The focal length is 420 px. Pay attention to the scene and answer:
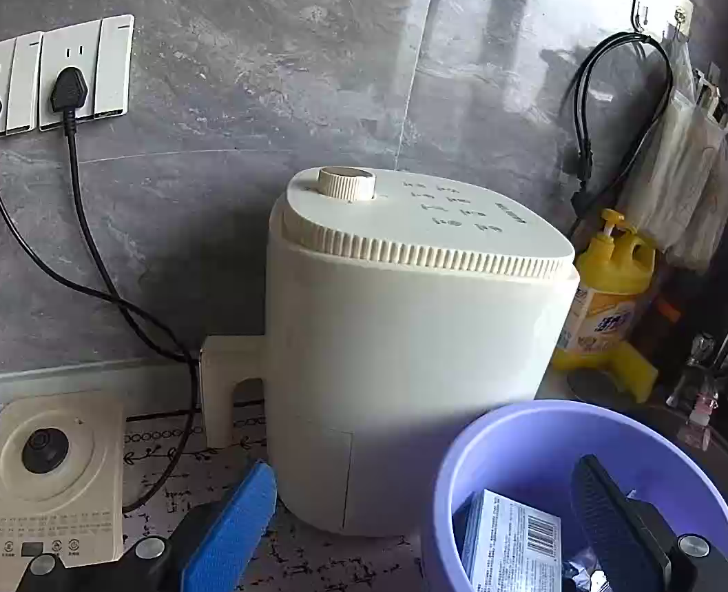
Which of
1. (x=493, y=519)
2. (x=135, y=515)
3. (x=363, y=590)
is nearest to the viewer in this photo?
(x=493, y=519)

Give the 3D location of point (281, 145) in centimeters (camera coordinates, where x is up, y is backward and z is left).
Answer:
(13.8, -36.7, 7.8)

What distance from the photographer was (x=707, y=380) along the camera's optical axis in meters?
0.413

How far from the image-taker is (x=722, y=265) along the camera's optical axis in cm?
51.2

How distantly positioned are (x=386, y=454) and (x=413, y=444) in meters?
0.019

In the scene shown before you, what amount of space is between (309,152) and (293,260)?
198 mm

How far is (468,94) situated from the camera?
1.298ft

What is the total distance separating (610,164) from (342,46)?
1.265 feet

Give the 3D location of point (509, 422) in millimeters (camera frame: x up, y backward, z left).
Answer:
(-74, -231, -85)

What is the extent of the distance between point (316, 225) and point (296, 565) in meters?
0.259

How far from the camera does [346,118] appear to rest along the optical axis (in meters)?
0.375

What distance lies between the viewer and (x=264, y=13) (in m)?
0.300

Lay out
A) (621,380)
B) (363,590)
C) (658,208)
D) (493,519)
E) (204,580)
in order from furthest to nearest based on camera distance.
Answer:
(621,380) → (658,208) → (363,590) → (493,519) → (204,580)

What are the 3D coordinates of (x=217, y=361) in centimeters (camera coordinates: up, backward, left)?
(-4.8, -31.6, 11.6)

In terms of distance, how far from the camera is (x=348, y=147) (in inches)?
15.30

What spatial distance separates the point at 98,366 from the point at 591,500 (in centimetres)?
46.2

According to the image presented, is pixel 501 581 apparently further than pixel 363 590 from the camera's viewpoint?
No

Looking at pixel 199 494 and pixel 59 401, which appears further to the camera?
pixel 59 401

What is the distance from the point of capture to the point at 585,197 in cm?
47.1

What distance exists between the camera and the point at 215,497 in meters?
0.334

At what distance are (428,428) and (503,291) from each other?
0.096 metres

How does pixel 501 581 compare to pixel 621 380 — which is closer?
pixel 501 581

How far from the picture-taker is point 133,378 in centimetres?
40.0
